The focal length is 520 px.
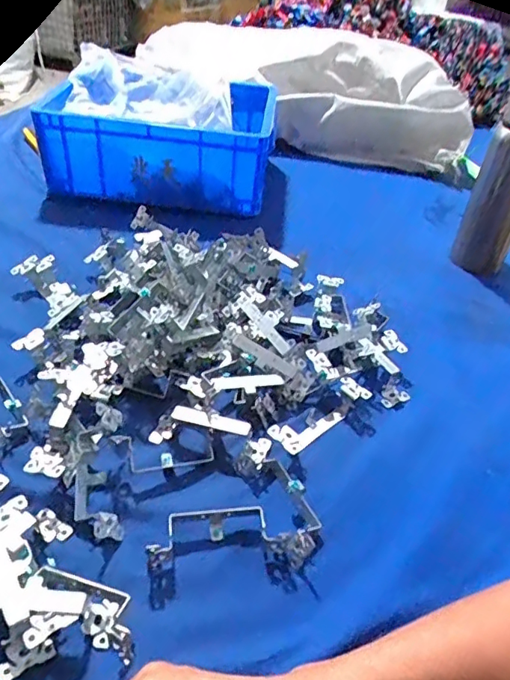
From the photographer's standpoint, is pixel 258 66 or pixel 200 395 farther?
pixel 258 66

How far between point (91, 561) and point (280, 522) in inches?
5.81

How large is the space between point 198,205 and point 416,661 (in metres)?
0.641

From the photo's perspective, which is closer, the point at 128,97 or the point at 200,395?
the point at 200,395

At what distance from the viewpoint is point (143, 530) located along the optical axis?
1.323ft

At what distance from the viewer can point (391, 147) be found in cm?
92.2

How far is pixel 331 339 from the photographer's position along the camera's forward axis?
1.799 feet

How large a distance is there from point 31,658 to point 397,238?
32.61 inches

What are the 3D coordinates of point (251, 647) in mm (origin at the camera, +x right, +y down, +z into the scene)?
(-2, 209, 351)

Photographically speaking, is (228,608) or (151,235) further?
(151,235)

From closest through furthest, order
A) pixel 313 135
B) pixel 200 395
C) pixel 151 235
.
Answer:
pixel 200 395 → pixel 151 235 → pixel 313 135

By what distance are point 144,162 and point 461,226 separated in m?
0.459

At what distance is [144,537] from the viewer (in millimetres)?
398

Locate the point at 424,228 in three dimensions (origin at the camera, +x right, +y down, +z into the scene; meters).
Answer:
(0.280, -0.185, 0.855)

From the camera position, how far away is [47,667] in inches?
13.04

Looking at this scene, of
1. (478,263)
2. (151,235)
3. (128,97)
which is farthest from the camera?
(128,97)

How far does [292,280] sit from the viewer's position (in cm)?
63.2

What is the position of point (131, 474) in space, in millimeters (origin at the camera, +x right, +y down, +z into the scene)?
(-104, 114, 437)

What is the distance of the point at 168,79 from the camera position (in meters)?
0.839

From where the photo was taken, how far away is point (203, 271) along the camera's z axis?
0.571 metres

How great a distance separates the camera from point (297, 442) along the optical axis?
449 mm

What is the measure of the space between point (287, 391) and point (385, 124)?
0.591 meters

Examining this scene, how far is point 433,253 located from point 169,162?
0.430 m
